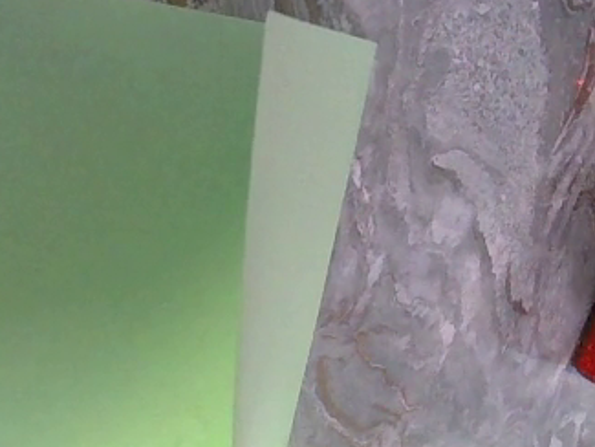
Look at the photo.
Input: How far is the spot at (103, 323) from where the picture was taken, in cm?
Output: Around 12.1 cm.
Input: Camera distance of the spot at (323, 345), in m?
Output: Around 0.182 m.
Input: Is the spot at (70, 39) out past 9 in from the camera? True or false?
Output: False.
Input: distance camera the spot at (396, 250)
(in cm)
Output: Around 19.5 cm.
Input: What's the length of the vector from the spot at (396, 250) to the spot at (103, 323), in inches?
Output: Around 3.8 in.
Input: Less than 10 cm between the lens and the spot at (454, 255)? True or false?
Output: False.
